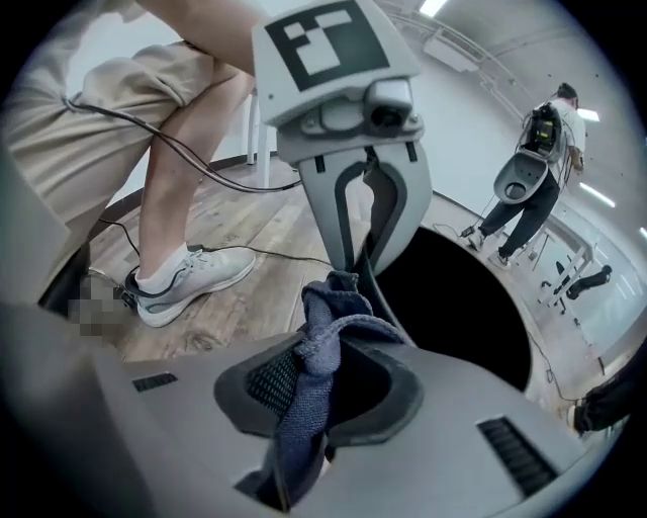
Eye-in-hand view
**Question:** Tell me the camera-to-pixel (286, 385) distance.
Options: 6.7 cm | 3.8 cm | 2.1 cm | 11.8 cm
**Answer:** 6.7 cm

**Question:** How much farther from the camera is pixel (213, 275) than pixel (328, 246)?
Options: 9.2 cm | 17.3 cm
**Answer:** 17.3 cm

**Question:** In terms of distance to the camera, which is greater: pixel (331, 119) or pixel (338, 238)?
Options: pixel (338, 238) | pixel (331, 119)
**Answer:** pixel (338, 238)

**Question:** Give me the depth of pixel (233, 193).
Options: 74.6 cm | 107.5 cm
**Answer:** 74.6 cm

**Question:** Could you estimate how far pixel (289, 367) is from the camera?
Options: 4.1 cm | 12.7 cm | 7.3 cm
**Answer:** 7.3 cm

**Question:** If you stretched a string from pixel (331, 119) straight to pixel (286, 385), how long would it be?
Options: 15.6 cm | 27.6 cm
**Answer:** 15.6 cm

